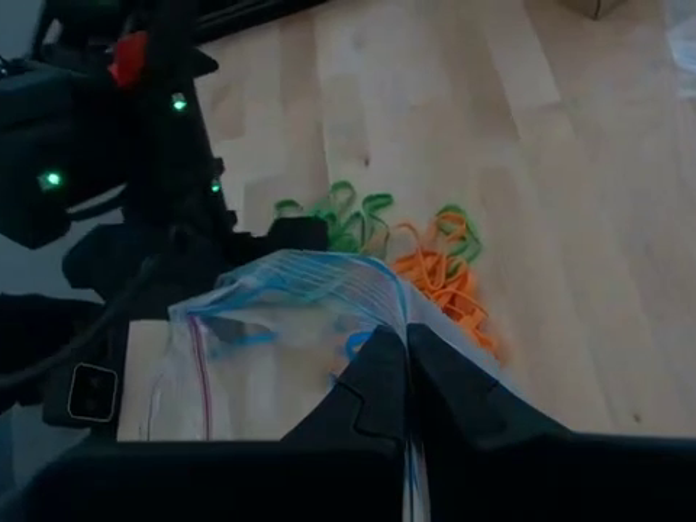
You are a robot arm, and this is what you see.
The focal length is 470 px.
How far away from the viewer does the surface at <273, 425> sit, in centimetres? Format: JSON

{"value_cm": 35.6}

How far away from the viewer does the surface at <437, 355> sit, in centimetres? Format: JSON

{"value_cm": 8.4}

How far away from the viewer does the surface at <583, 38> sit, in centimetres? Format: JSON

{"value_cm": 41.8}

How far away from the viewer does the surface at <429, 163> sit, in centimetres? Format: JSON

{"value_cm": 41.2}

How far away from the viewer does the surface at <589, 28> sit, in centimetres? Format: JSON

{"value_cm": 42.1}

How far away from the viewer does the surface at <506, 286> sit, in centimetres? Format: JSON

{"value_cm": 34.7}

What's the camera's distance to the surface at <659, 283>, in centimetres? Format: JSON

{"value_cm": 31.7}

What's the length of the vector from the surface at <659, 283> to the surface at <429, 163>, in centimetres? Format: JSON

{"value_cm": 19.8}

